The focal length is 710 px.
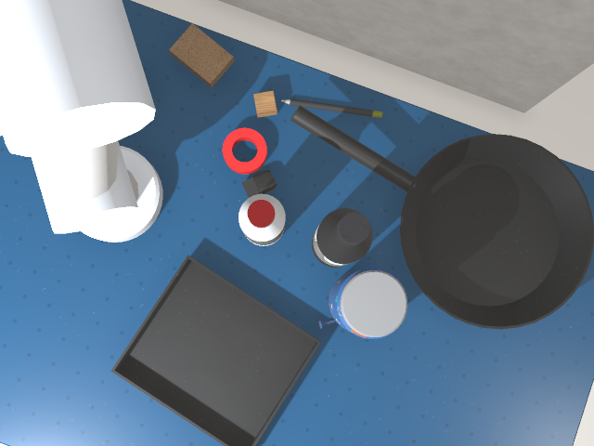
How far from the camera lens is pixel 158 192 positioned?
34.55 inches

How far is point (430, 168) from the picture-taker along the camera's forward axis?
2.908 ft

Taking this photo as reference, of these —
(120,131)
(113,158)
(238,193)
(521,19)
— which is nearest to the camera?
(120,131)

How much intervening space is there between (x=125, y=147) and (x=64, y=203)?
0.191m

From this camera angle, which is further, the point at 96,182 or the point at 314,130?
the point at 314,130

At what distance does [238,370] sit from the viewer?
2.915 ft

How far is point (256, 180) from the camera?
2.941 feet

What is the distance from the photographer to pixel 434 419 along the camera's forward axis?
0.892 meters

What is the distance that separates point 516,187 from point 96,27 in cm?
65.3

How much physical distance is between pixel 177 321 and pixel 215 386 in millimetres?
93

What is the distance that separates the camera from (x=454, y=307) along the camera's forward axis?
87.9cm

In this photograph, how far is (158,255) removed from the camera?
2.960ft

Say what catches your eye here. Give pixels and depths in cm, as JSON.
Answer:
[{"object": "bottle", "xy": [342, 238], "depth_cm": 68.5}, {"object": "pan", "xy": [485, 225], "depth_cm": 91.4}]

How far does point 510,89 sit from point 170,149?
3.375 feet

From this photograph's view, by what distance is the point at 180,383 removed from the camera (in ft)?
2.903

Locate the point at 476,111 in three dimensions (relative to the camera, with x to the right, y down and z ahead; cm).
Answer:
(45.0, -28.0, 178.1)

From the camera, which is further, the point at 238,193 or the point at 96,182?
the point at 238,193

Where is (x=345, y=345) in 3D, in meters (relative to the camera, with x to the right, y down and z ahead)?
(0.061, 0.154, 0.898)
